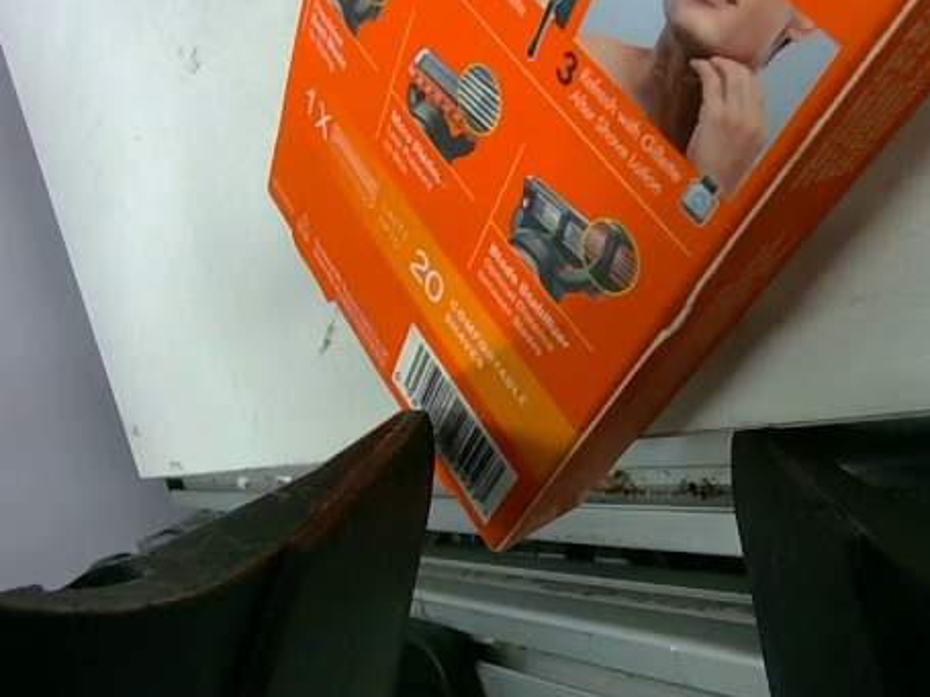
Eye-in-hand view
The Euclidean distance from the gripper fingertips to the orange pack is 7 centimetres.
